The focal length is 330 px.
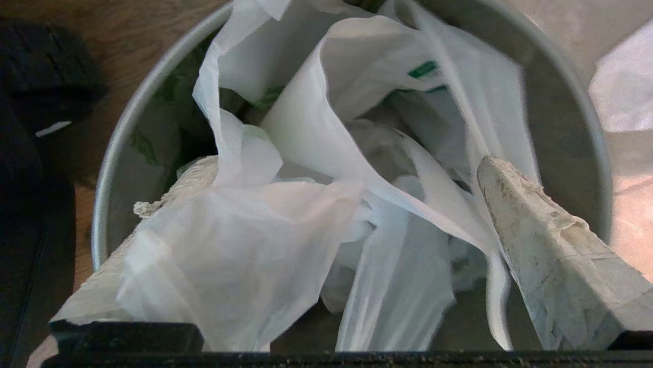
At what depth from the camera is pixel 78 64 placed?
291 mm

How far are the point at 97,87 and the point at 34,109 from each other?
0.204ft

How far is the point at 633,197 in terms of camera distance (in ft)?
1.596

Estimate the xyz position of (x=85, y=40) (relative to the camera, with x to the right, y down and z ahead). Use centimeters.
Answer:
(-26.3, -15.9, 35.8)

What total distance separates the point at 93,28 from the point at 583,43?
60.2 centimetres

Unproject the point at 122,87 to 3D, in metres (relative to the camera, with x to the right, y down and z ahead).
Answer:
(-0.231, -0.113, 0.372)

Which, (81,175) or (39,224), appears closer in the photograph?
(39,224)

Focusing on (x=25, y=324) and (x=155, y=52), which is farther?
(x=155, y=52)

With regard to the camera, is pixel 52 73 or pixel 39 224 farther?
pixel 52 73

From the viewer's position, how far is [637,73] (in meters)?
0.450

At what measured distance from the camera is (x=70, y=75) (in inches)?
10.98

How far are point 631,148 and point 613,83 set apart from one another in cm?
10.2

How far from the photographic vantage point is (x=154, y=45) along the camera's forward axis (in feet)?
1.211

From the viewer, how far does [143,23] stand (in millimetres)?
363

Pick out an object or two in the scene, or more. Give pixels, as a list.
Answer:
- steel bin [587, 128]
- crumpled trash bag [316, 153]

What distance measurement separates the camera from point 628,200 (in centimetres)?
48.6

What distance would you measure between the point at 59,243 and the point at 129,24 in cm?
25.8

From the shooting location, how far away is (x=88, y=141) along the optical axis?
0.379 m
